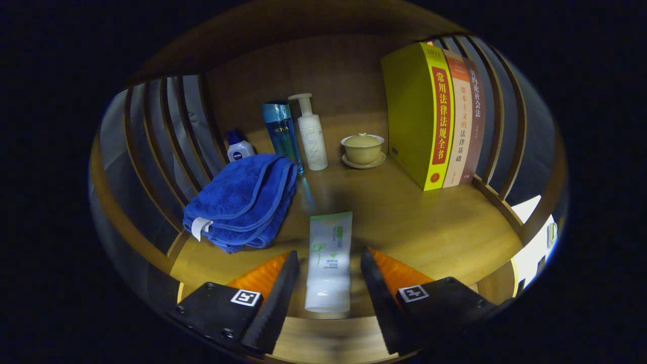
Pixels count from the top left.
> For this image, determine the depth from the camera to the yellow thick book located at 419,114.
It's about 7.6 in away.
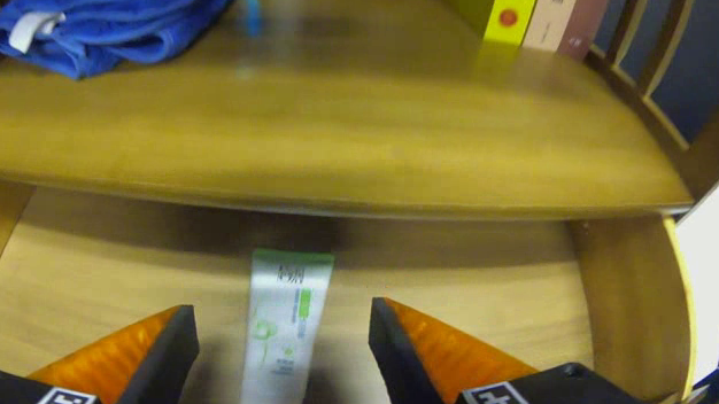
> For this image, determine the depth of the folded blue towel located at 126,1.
It's about 6.4 in away.
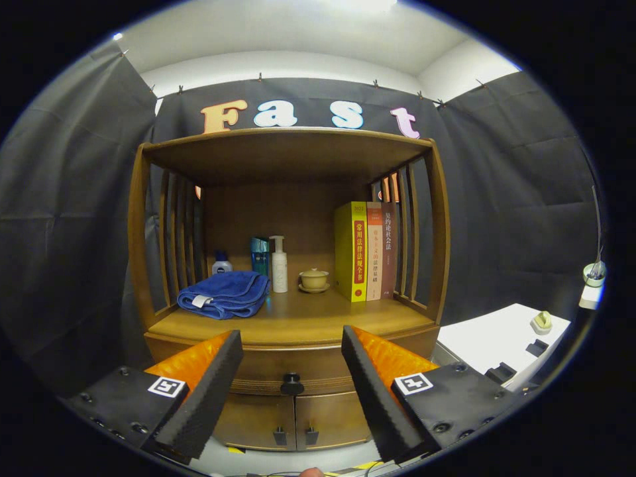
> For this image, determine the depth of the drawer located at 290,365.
It's about 11.8 in away.
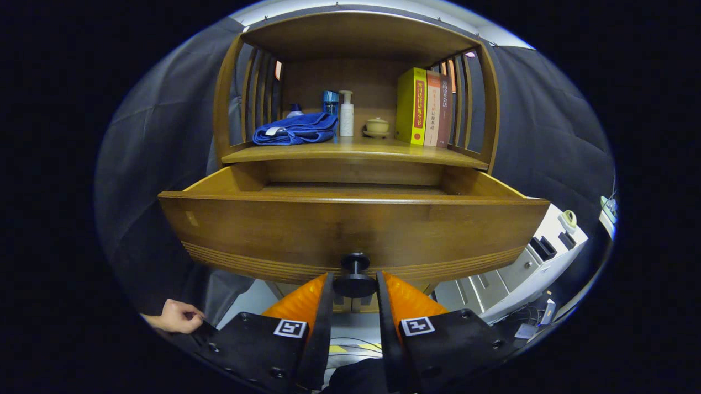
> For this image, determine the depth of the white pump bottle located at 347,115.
It's about 21.1 in away.
